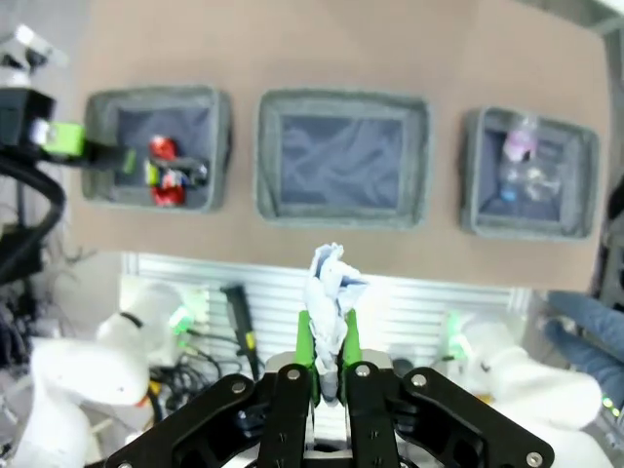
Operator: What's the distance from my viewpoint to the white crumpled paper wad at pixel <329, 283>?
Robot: Roughly 4.9 inches from the viewpoint.
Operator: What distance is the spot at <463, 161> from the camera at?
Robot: 23.8 inches from the camera.
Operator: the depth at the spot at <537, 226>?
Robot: 24.3 inches.
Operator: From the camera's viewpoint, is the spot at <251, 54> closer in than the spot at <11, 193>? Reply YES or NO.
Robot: YES
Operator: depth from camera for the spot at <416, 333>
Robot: About 33.0 inches.
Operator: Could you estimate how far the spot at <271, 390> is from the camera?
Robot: Somewhere near 4.1 inches.
